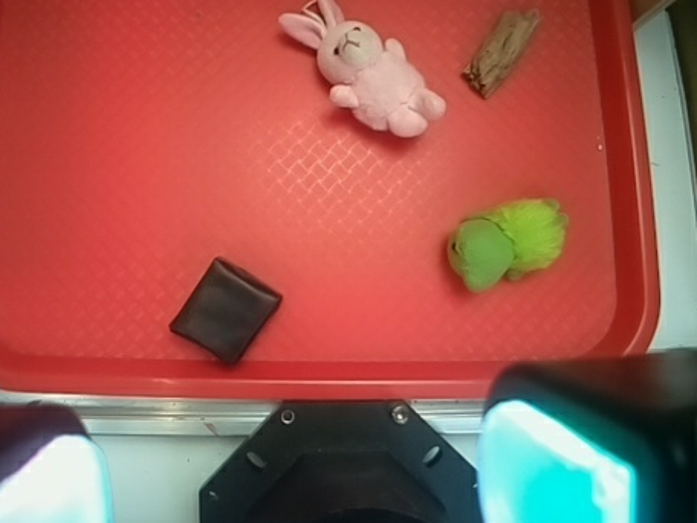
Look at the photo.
What's the distance from my viewpoint to the tray near column 139, row 165, in cm? Leave out the unit.
=> 28.5
Any green animal in view?
=> yes
Under 20 centimetres from the camera, pixel column 278, row 199?
=> no
Guess how far pixel column 179, row 26 is from the lens. In cm, please. Leave out the unit.
=> 29.3
